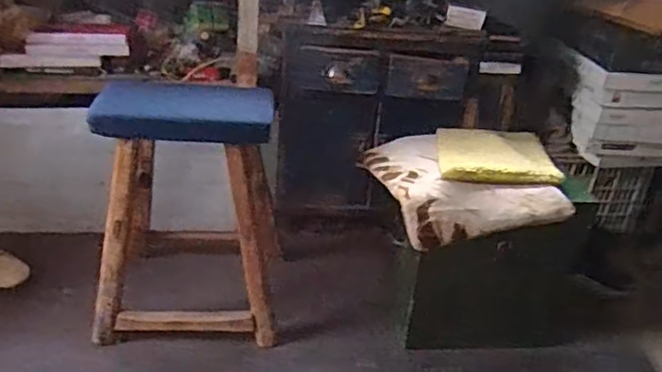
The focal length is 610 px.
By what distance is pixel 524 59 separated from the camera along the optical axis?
4.575ft

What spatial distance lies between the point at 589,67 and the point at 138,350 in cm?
115.0

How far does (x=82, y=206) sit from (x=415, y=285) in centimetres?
79.0

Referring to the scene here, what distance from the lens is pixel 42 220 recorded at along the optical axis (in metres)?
1.418

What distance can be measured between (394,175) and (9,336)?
0.793 metres

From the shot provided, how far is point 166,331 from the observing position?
1197 millimetres

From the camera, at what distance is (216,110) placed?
114.0 cm

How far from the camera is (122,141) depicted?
106.7cm

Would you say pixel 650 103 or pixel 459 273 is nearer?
pixel 459 273

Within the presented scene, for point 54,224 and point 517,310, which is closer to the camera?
point 517,310

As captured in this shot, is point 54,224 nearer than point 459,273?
No

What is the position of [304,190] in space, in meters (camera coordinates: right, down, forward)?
(-0.063, 0.010, 1.475)

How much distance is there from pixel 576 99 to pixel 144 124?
1.004 m

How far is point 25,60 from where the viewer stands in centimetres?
128.6

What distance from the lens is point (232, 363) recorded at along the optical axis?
3.824 feet

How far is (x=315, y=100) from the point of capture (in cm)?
140.9

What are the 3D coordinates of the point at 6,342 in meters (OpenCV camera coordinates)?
(-0.612, 0.294, 1.149)

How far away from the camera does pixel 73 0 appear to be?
1334 mm

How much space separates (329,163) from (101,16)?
62.0cm

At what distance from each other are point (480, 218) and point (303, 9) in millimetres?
648

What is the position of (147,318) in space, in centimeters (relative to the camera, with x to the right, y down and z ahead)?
(-35.5, 25.6, 118.0)
